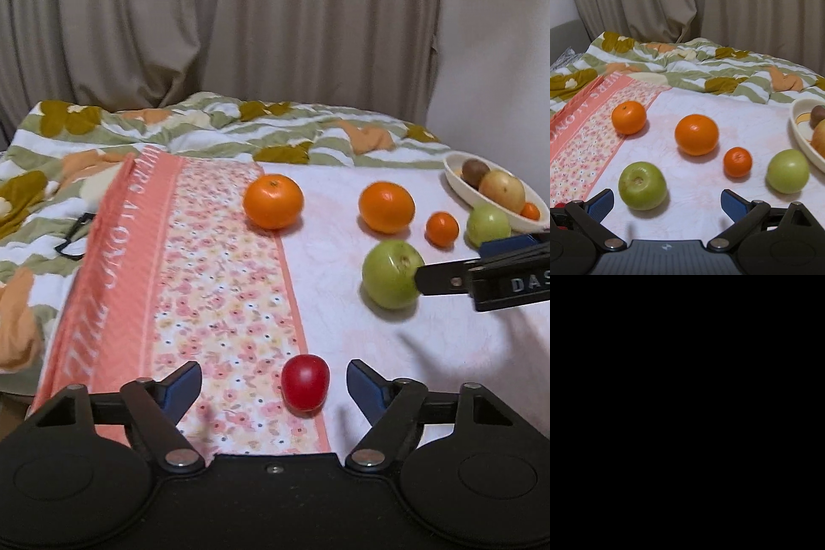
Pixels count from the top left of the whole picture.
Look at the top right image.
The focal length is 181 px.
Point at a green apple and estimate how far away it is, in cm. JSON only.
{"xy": [642, 185], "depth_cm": 17.4}
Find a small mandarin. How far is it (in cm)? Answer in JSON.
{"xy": [737, 161], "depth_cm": 19.8}
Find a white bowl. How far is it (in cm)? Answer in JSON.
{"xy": [804, 141], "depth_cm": 19.4}
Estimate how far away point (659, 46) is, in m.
1.00
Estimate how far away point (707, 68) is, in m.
0.85
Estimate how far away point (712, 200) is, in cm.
19.9
